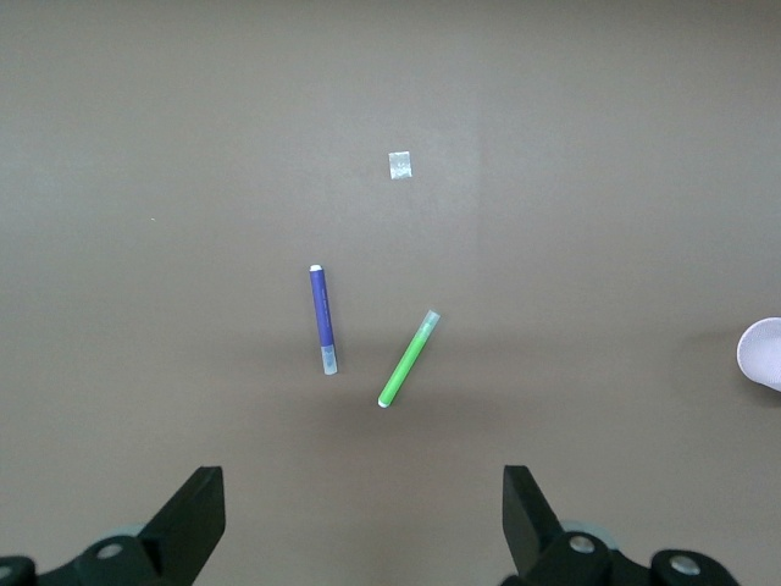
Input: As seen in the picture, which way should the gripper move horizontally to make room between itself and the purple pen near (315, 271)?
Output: right
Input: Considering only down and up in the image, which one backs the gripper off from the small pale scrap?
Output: down
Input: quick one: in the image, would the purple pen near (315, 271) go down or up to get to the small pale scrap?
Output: up
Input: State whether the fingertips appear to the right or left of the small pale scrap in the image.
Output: left
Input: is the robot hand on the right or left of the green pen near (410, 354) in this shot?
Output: left
